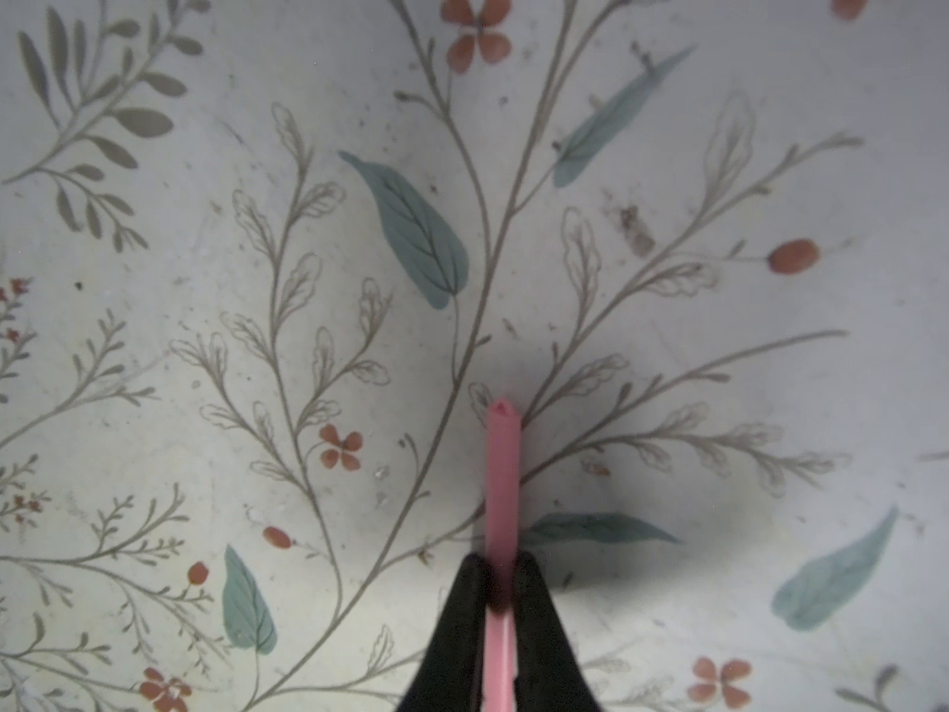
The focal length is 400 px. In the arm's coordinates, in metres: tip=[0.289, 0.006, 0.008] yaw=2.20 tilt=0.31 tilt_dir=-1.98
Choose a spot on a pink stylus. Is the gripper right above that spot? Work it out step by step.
Pink stylus: at (500, 481)
Spot straight below the gripper: (507, 573)
Error right in the image ≈ -0.001 m
Error up in the image ≈ 0.024 m
Image right, in the arm's axes = (cos(yaw), sin(yaw)) = (cos(2.20), sin(2.20)) = (-0.589, 0.808)
Image up, in the arm's axes = (-sin(yaw), cos(yaw)) = (-0.808, -0.589)
Move = error right × image right + error up × image up = -0.001 × (-0.589, 0.808) + 0.024 × (-0.808, -0.589) = (-0.019, -0.015) m
Goal = tip + move = (0.289, 0.006) + (-0.019, -0.015) = (0.270, -0.009) m
Length of the move = √((-0.019)² + (-0.015)²) = 0.024 m
Lined up (within 0.02 m)? 0.024 ≥ 0.02, so no
